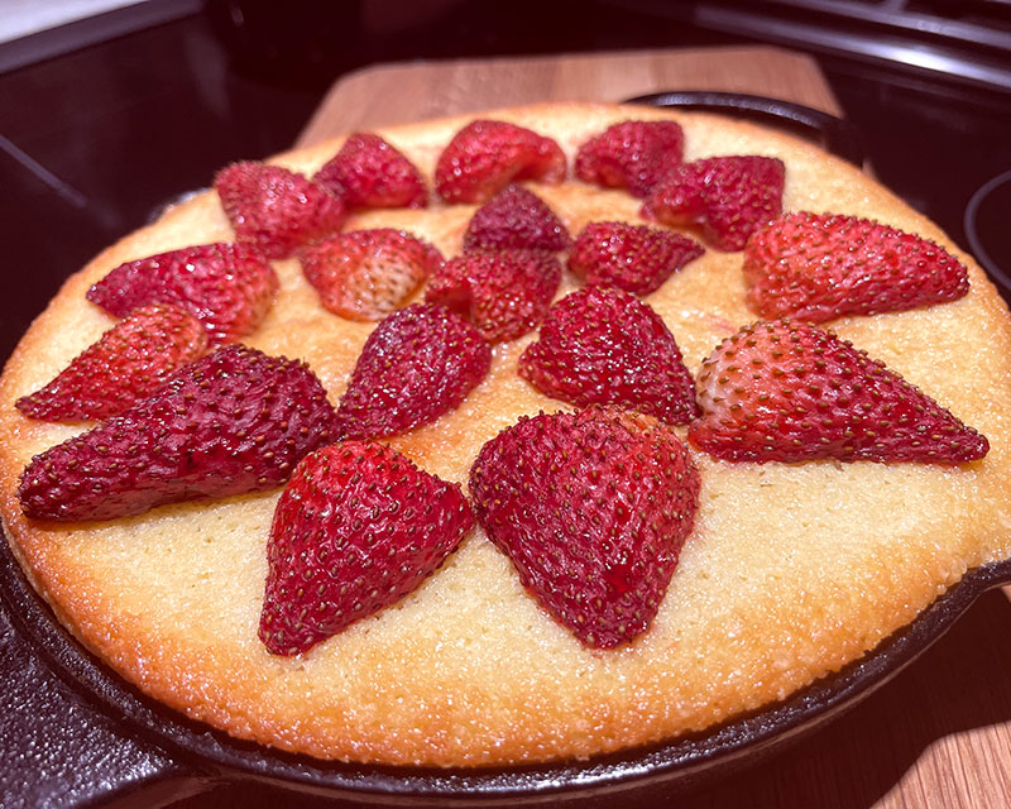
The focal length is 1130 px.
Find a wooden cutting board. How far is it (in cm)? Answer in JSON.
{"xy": [559, 85], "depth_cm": 42.5}
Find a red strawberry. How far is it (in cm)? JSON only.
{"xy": [187, 441], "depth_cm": 21.4}
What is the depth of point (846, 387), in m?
0.213
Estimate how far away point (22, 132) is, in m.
0.434
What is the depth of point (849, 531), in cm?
21.2
